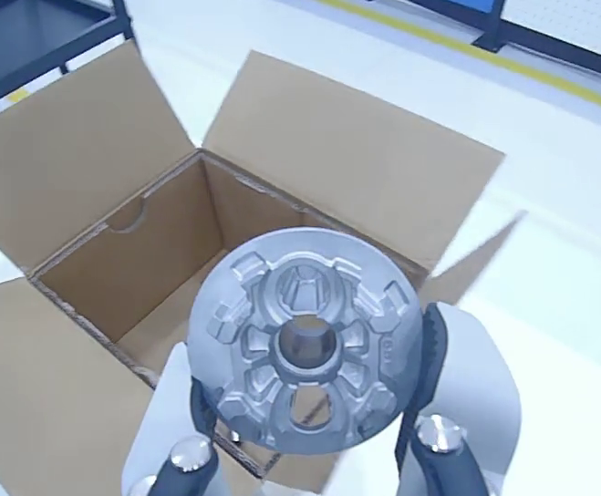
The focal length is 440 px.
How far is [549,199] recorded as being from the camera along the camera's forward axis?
61.78 inches

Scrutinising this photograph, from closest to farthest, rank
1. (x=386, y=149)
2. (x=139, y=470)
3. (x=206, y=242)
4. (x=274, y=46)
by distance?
(x=139, y=470) < (x=386, y=149) < (x=206, y=242) < (x=274, y=46)

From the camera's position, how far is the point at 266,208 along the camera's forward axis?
0.487m

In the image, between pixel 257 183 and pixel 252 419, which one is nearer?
pixel 252 419

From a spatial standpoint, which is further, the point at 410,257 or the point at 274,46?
the point at 274,46

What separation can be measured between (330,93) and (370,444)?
0.369 metres

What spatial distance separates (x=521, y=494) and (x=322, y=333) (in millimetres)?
430

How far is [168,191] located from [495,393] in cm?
43.5

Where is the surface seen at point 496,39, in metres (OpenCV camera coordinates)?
(0.966, -1.025, 2.270)

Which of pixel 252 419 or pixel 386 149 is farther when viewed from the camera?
pixel 386 149

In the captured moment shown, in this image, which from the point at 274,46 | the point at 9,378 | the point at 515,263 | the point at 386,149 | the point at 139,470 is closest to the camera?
the point at 139,470

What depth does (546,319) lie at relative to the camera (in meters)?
1.245

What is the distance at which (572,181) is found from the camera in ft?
5.336

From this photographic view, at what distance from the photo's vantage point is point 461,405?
0.279 feet

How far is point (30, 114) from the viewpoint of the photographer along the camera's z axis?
41.0cm

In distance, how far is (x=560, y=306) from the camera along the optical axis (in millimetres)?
1270

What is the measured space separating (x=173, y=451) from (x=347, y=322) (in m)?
0.048

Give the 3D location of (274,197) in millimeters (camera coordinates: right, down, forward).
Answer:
(-29, -45, 466)

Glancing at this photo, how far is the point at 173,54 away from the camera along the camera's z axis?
228.3 centimetres

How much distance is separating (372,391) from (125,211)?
0.397 metres

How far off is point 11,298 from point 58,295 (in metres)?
0.058

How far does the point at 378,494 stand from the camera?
0.412 metres

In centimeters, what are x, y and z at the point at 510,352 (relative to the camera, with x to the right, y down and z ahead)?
(24.7, 12.8, 49.7)
